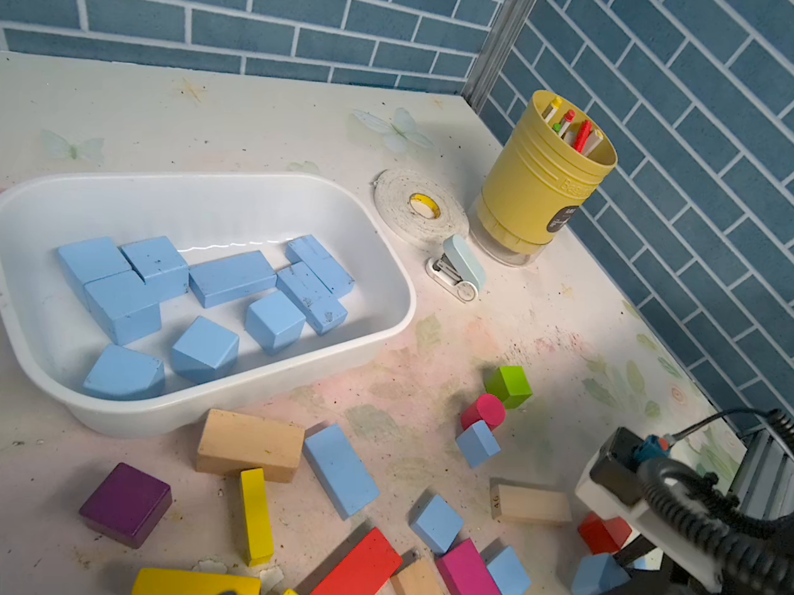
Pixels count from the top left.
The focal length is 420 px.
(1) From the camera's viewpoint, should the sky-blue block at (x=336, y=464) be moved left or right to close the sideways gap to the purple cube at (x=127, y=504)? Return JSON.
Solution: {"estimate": "left"}
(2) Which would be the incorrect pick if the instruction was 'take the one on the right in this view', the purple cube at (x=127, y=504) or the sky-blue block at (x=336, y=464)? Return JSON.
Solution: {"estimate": "the purple cube"}
